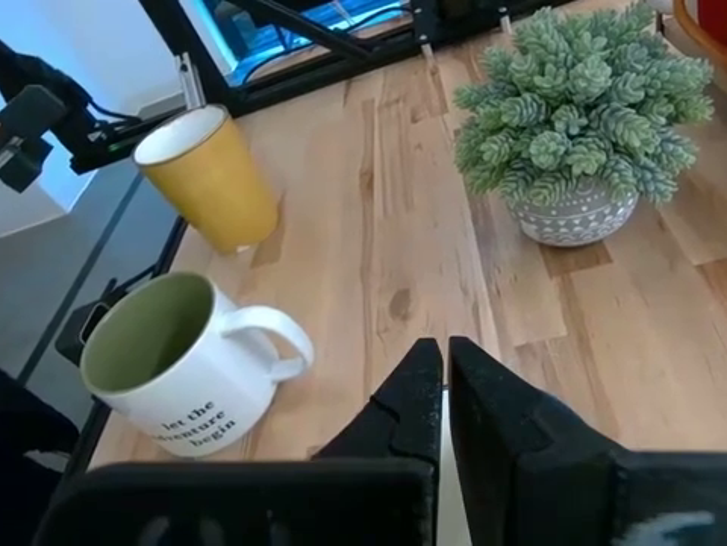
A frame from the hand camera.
Q: Want the white mug farther from the image centre? Push it from which side, right or left?
A) left B) right
A: B
Q: Would pulling the white mug to the right bring it closer to the centre of the photo?
A) no B) yes
A: B
